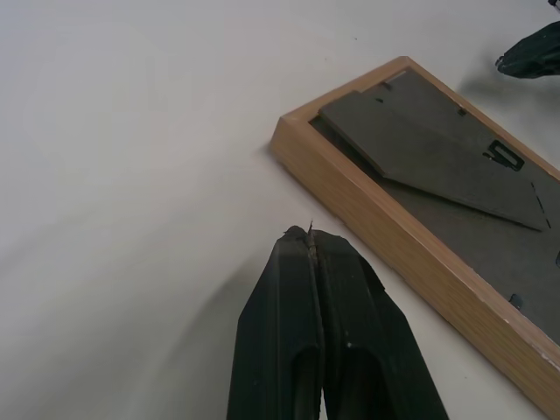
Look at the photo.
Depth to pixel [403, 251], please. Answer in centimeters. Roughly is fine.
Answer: About 13 cm from the camera.
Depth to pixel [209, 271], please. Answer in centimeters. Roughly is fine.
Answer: About 12 cm from the camera.
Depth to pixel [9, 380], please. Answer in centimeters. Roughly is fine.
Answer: About 9 cm from the camera.
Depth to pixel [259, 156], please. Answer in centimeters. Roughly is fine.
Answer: About 16 cm from the camera.
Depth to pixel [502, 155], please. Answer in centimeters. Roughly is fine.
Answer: About 19 cm from the camera.
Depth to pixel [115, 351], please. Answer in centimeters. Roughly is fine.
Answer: About 10 cm from the camera.
